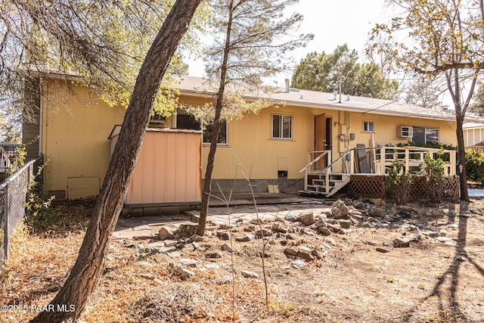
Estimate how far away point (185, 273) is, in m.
3.43
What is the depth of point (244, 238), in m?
4.89
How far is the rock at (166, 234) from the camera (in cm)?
489.1
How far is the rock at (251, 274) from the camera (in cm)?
364.1
